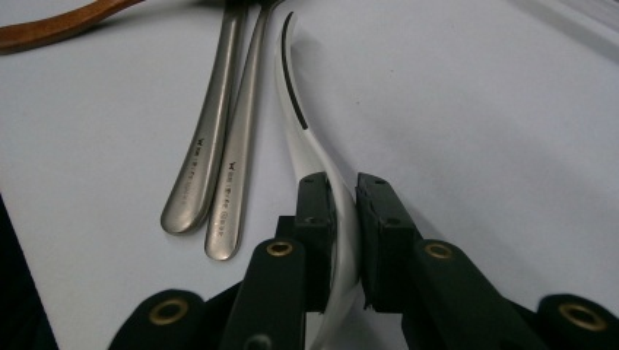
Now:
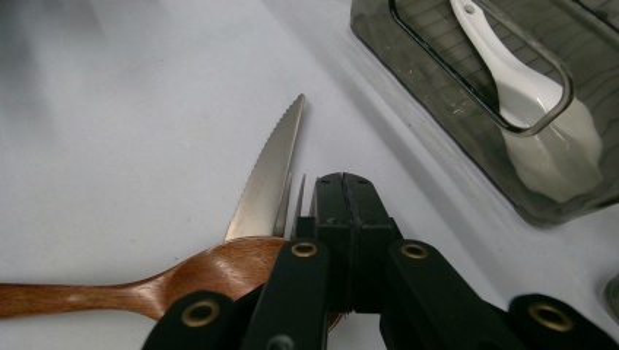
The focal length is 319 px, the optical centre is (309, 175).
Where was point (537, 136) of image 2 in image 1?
out of view
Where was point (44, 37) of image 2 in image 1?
out of view
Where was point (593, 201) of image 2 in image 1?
out of view
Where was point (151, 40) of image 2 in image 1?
out of view
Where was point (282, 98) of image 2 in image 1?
out of view
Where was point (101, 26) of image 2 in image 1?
out of view
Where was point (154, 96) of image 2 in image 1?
out of view
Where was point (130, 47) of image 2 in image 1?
out of view
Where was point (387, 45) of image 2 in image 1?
out of view
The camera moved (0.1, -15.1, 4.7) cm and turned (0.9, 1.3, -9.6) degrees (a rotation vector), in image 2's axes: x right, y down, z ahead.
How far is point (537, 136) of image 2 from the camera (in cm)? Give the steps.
Match in image 1: out of view, so can't triangulate
Estimated depth ≈ 11.1 cm
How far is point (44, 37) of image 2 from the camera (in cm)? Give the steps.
Match in image 1: out of view, so can't triangulate
Estimated depth ≈ 19.4 cm
